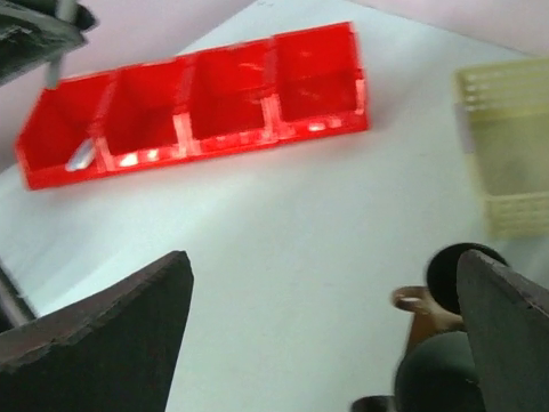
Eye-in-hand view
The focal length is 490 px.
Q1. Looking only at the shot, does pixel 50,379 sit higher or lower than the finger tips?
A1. lower

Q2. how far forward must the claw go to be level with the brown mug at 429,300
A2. 10.1 centimetres

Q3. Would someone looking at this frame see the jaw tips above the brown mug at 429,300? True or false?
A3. true

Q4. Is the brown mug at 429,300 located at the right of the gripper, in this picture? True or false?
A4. true

